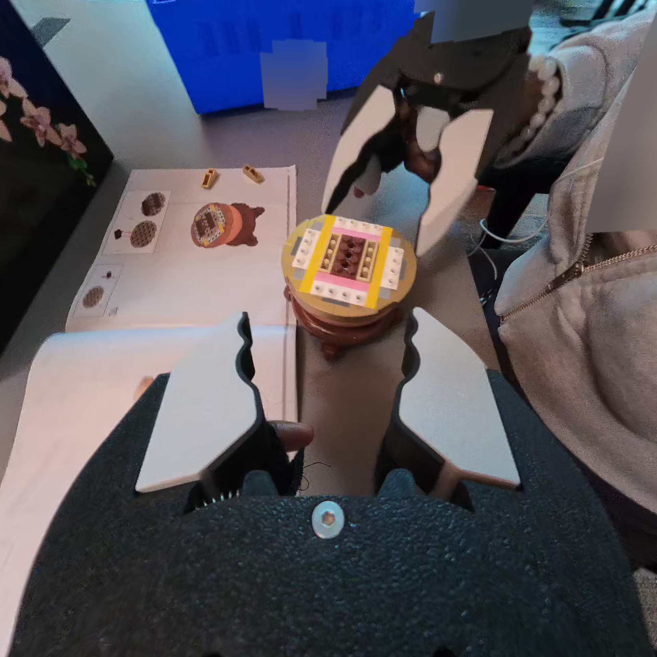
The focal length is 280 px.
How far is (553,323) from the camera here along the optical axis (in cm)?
21.3

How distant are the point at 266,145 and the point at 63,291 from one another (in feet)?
0.839

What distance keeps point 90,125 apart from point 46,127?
5.5 cm

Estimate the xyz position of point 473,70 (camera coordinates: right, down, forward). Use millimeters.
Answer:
(89, -158, 168)

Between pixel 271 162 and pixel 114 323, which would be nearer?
pixel 114 323

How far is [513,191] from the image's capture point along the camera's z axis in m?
0.385

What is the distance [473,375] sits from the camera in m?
0.086

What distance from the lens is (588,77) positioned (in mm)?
216

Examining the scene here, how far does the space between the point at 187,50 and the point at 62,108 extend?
13.5 cm

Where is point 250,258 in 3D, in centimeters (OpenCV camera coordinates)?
(-7.0, -6.3, 24.9)

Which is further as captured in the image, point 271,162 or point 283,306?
point 271,162

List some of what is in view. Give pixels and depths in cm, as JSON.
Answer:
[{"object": "round lego model", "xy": [348, 263], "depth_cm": 17.0}, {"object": "open instruction booklet", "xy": [199, 277], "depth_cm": 23.8}, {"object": "blue box", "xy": [229, 58], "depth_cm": 30.1}, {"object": "grey hoodie", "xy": [586, 320], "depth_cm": 18.9}]

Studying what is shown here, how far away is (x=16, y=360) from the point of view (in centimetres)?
20.1

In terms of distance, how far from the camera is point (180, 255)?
0.815ft

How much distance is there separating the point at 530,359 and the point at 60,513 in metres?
0.285

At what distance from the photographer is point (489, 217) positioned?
0.450 metres

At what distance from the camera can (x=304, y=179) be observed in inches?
11.78

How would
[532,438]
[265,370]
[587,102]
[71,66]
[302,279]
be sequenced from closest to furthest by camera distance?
[532,438] < [302,279] < [265,370] < [587,102] < [71,66]
